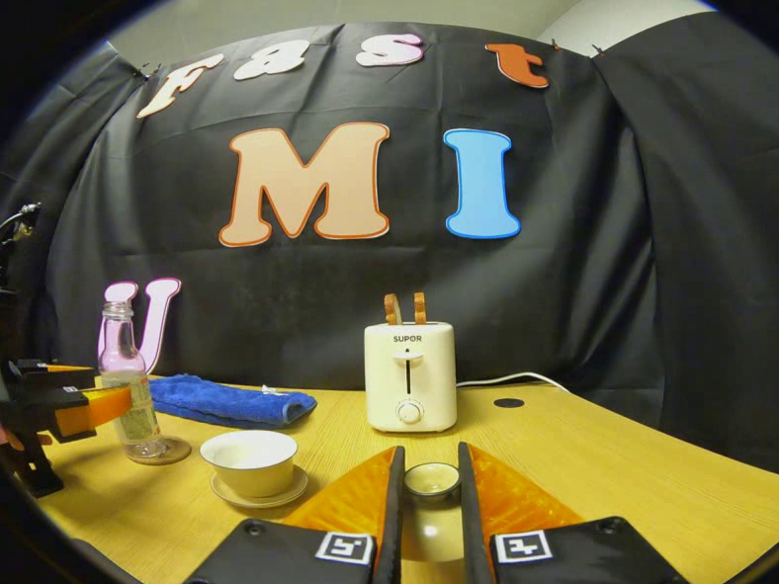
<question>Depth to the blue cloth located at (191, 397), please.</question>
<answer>0.424 m.</answer>
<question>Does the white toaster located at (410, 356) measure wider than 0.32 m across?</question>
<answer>No.</answer>
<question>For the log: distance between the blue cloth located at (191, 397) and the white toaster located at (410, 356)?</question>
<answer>0.415 m.</answer>
